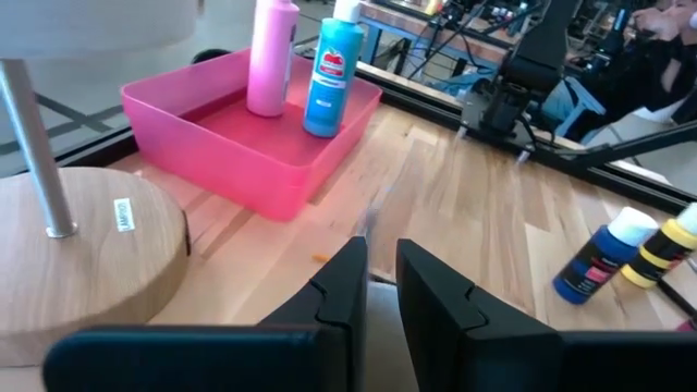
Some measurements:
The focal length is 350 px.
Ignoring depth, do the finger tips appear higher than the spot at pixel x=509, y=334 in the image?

yes

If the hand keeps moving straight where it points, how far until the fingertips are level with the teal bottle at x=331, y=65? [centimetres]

34.0

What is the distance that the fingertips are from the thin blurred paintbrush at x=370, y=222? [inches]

9.6

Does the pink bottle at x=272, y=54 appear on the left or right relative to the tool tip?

left

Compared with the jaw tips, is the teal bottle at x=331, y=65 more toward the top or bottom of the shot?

top

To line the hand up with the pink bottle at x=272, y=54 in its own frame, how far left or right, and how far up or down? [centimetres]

left 10.5, up 7.4

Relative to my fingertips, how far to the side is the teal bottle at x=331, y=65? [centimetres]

left 3.3

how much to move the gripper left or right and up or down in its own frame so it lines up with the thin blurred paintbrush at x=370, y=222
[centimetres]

right 0.9, down 8.7

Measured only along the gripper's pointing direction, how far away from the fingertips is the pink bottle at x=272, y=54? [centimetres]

36.1

